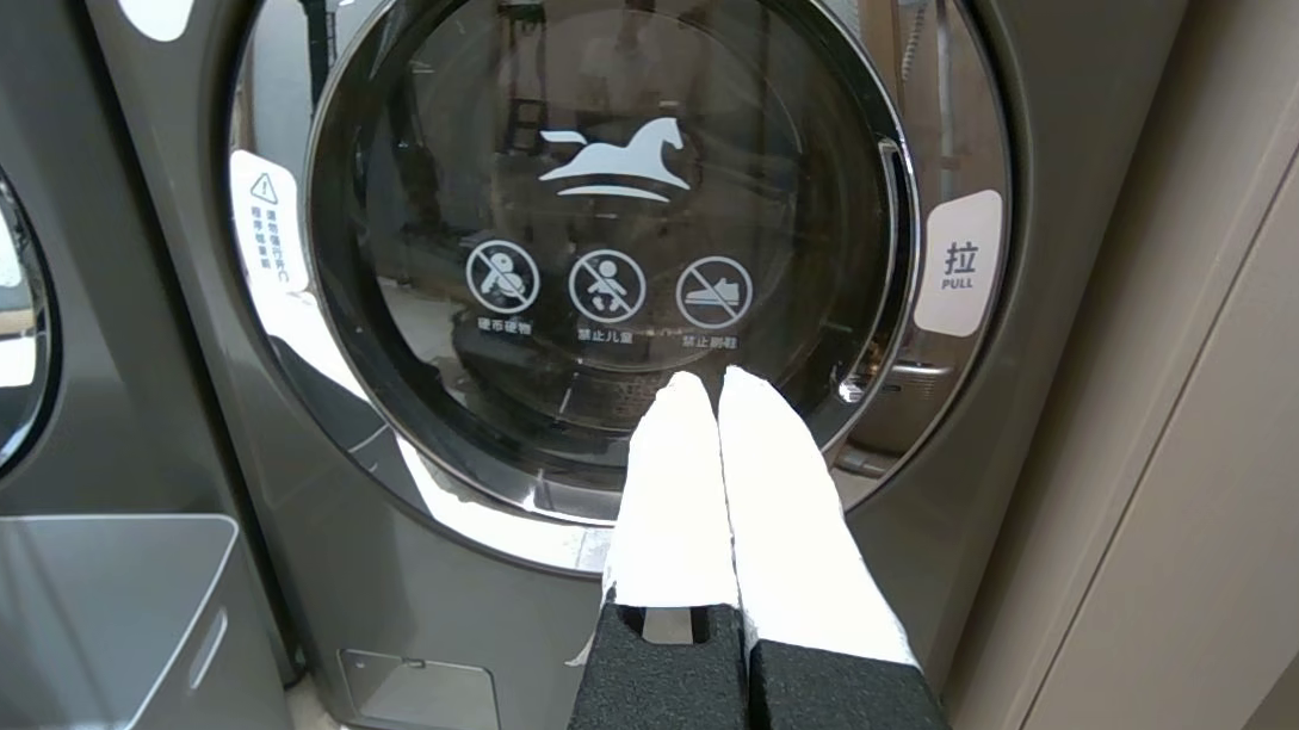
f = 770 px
The estimated width of the white pull label @ <963, 218> is 5.0 centimeters.
At its longest, the white pull label @ <963, 218> measures roughly 9.3 centimeters.
A straight line from the white pull label @ <963, 218> to the grey laundry basket @ <88, 725> would be 102.4 centimeters long.
Seen from the camera, the grey laundry basket @ <88, 725> lies at a depth of 86.4 centimeters.
